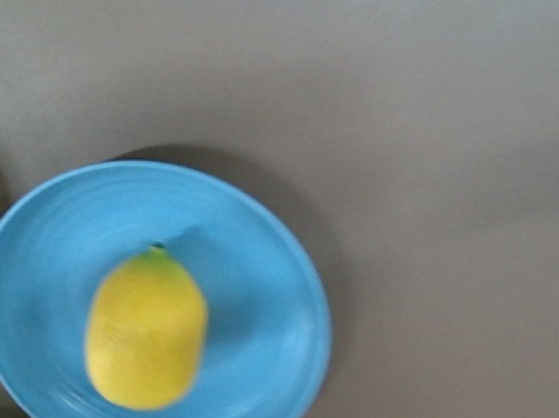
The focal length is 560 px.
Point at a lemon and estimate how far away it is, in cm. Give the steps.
Position in the image: (145, 331)
Edge pixels: (131, 409), (163, 248)
Span in pixels = √((163 − 131)² + (409 − 248)²) = 164 px
Real span ≈ 8.6 cm
Distance from the camera = focal length × real span ÷ span in pixels = 560 × 8.6 ÷ 164 = 29.4 cm
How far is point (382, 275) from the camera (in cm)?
32.7
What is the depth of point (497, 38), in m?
0.28
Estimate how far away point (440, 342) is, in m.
0.34
